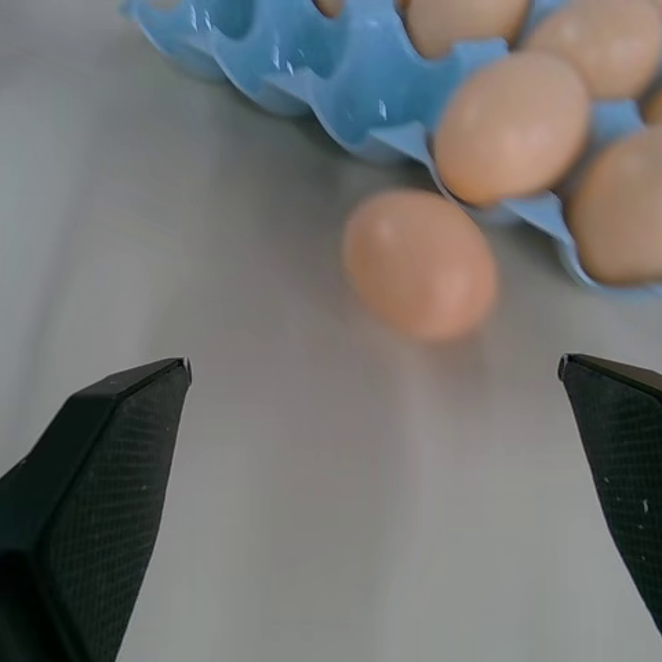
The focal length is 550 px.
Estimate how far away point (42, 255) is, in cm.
19.6
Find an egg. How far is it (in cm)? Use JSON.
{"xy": [418, 258], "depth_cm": 15.2}
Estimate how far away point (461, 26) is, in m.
0.183
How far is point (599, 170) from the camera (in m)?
0.162
